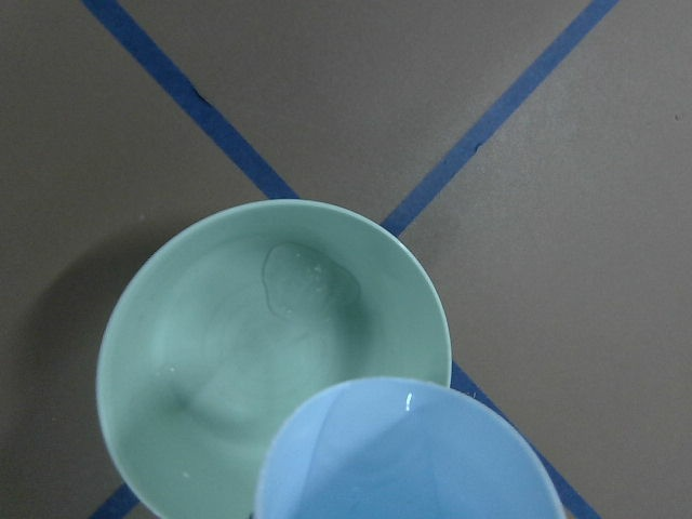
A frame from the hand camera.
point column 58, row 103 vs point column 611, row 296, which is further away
Point column 611, row 296.
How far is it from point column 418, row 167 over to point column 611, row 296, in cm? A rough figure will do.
~13 centimetres.
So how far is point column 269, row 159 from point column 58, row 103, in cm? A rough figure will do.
~8 centimetres.
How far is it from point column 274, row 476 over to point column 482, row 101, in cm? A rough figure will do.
~19 centimetres.
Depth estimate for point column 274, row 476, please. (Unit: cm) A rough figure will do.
~13 centimetres.
